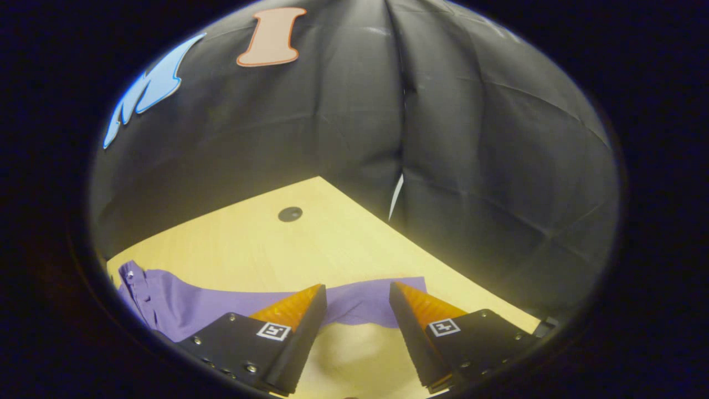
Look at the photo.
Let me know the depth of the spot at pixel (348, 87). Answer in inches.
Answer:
15.6
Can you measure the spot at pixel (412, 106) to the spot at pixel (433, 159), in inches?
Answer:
7.3
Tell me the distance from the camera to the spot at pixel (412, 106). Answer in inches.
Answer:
16.4
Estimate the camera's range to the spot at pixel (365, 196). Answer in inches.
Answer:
22.1
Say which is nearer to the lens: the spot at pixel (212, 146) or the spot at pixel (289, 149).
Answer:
spot at pixel (212, 146)
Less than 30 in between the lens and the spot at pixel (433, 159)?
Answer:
Yes.
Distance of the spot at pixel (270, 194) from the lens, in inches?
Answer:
15.1
